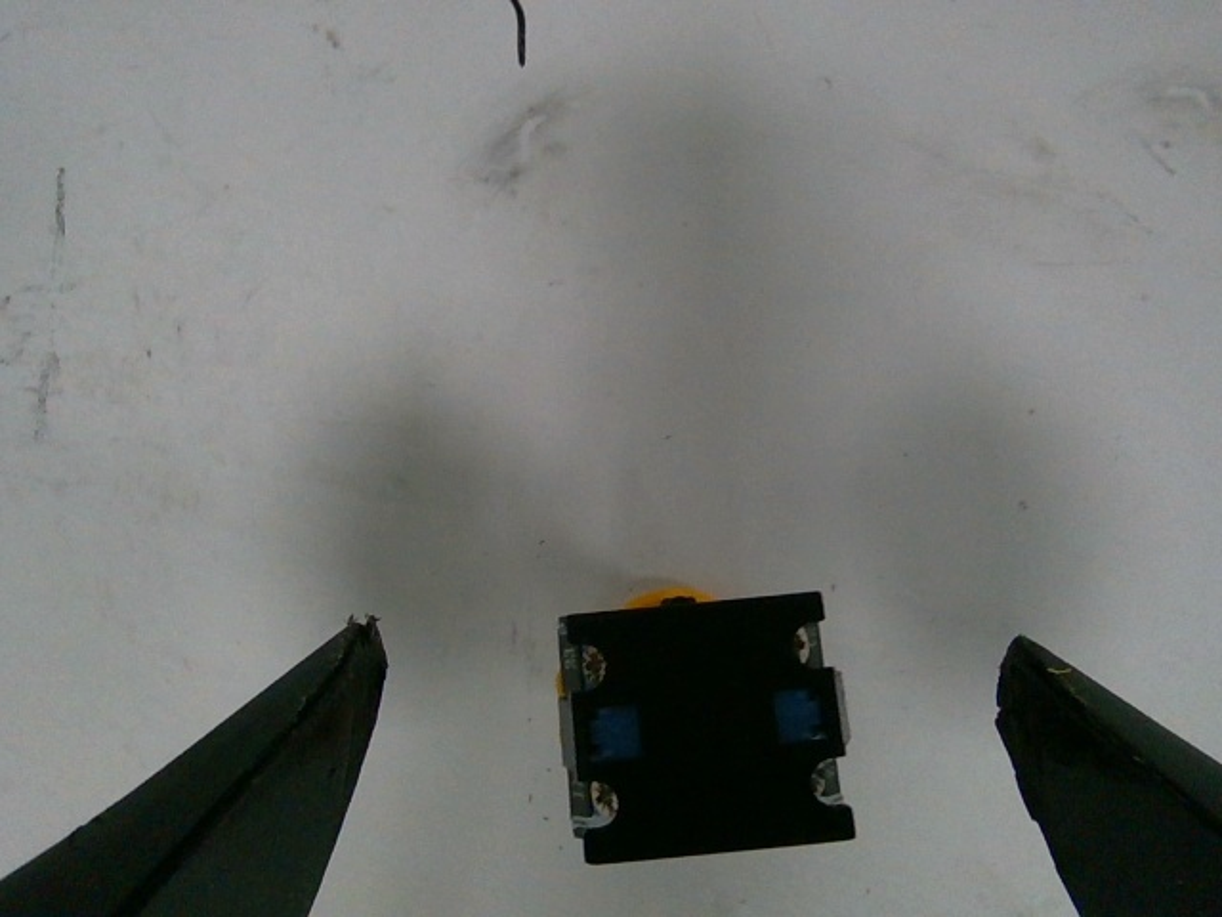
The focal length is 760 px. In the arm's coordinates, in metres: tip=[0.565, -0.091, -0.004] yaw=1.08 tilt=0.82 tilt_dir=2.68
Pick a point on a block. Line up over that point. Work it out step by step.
Block: at (705, 726)
Spot straight below the gripper: (678, 629)
Error right in the picture ≈ 0.003 m
Error up in the picture ≈ -0.012 m
Picture right, in the arm's axes = (cos(yaw), sin(yaw)) = (cos(1.08), sin(1.08)) = (0.471, 0.882)
Picture up, in the arm's axes = (-sin(yaw), cos(yaw)) = (-0.882, 0.471)
Move = error right × picture right + error up × picture up = 0.003 × (0.471, 0.882) + (-0.012) × (-0.882, 0.471) = (0.012, -0.003) m
Goal = tip + move = (0.565, -0.091) + (0.012, -0.003) = (0.577, -0.094) m
Distance to move = √(0.012² + (-0.003)²) = 0.012 m
Lined up already (within 0.02 m)? 0.012 < 0.02, so yes
